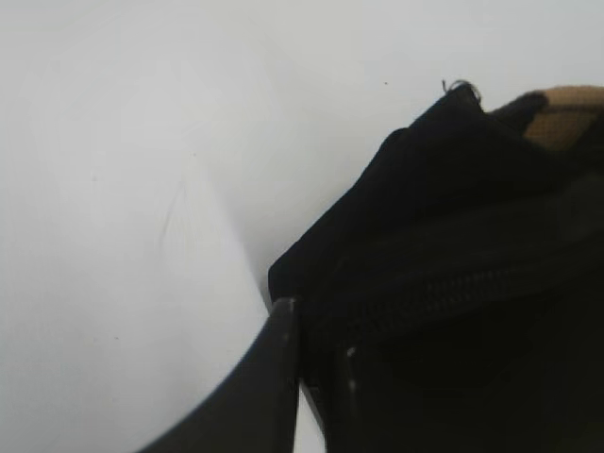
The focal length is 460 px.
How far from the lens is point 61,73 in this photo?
13.96 inches

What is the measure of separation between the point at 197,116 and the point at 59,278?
159mm

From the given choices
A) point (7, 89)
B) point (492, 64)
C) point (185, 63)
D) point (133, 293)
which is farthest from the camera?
point (492, 64)

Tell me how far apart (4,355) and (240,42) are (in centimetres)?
30.6

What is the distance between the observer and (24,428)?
234 millimetres

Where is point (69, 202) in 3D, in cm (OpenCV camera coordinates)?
(-15.1, -0.6, 30.3)

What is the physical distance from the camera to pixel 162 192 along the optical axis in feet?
1.07

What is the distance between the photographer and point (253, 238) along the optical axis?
0.32 metres

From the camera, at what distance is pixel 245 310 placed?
0.960 feet

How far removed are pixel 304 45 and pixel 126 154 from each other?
0.20 metres

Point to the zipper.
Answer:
(453, 293)

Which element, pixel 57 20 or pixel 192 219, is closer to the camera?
pixel 192 219

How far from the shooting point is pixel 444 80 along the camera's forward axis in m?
0.46

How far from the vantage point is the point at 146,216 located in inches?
12.27

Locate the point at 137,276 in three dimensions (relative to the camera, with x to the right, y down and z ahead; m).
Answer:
(-0.102, 0.040, 0.288)

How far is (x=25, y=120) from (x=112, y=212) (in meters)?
0.10

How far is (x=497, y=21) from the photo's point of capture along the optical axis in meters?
0.54

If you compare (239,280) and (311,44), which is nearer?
(239,280)
